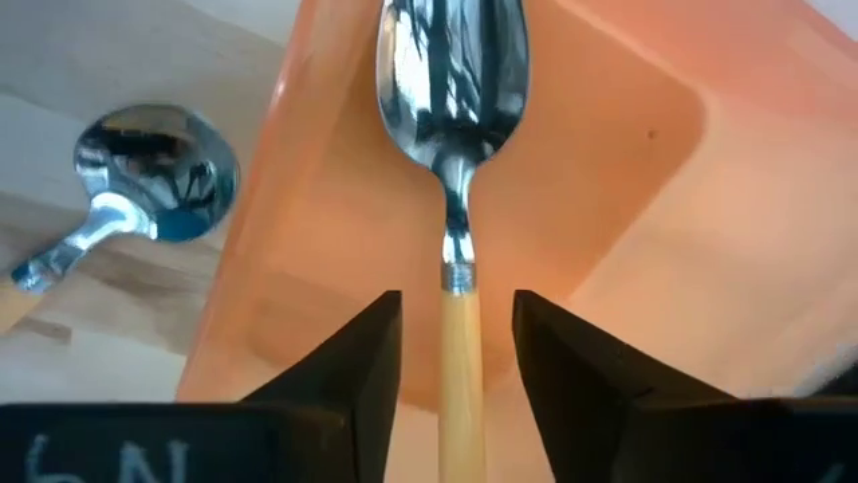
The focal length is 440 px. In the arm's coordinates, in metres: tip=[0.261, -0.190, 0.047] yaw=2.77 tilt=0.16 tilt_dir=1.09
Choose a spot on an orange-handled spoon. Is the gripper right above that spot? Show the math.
Orange-handled spoon: pixel (453, 201)
Spot straight below the gripper: (466, 283)
Error right in the picture ~ -0.004 m
Error up in the picture ~ 0.018 m
Picture right, in the arm's axes = (cos(yaw), sin(yaw)) = (cos(2.77), sin(2.77)) = (-0.932, 0.363)
Picture up, in the arm's axes = (-sin(yaw), cos(yaw)) = (-0.363, -0.932)
Move = error right * picture right + error up * picture up = -0.004 * (-0.932, 0.363) + 0.018 * (-0.363, -0.932) = (-0.003, -0.018) m
Target = tip + move = (0.261, -0.190) + (-0.003, -0.018) = (0.258, -0.208) m
Length of the move = sqrt((-0.003)**2 + (-0.018)**2) = 0.018 m
Lined up (within 0.02 m)? 0.018 < 0.02, so yes
